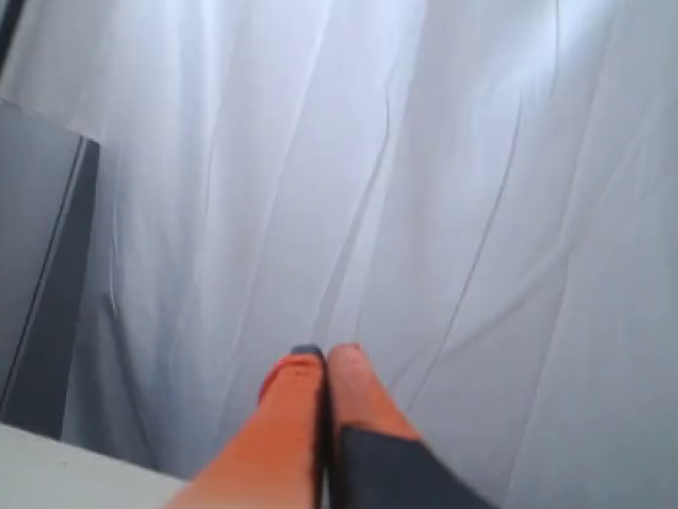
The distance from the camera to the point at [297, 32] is 77 cm.
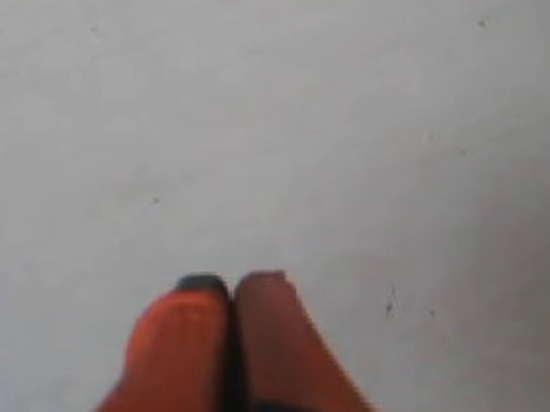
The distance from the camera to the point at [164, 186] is 23 cm.
